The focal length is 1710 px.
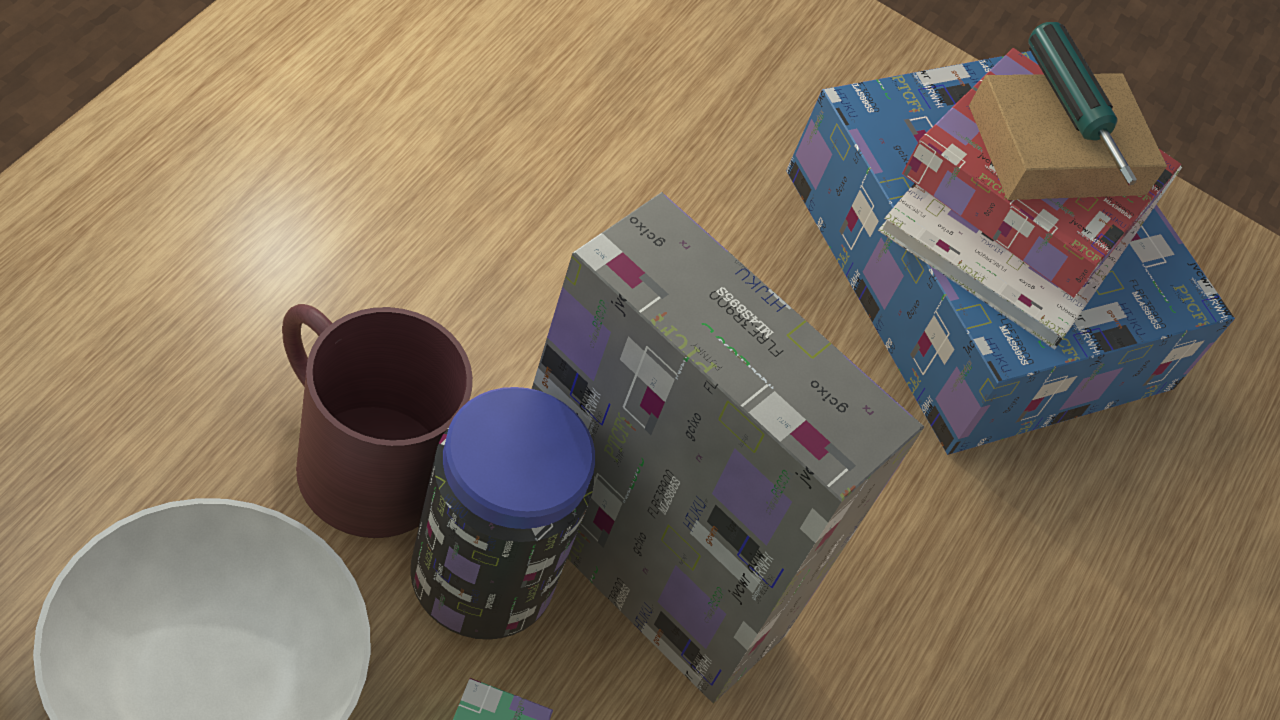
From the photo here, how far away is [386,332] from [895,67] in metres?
0.473

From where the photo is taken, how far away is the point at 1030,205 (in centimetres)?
96.6

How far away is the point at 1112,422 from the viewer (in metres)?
1.051

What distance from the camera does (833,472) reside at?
721mm

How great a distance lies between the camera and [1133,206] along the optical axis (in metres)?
0.984

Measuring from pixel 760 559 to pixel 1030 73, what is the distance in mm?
402

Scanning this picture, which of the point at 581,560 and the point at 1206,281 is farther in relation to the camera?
the point at 1206,281

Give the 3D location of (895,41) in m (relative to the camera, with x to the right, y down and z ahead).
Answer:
(0.179, -0.223, 1.202)

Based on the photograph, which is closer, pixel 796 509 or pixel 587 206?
pixel 796 509

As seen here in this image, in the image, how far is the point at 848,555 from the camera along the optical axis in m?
0.957

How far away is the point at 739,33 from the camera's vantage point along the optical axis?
1.172 meters

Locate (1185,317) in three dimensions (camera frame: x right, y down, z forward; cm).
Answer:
(32.0, -2.5, 100.5)

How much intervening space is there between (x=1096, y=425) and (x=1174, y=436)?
0.052m

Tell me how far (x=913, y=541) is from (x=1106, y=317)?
17.3cm

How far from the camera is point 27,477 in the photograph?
0.877 m

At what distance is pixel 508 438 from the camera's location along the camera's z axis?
2.608 feet

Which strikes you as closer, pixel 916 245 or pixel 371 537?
pixel 371 537
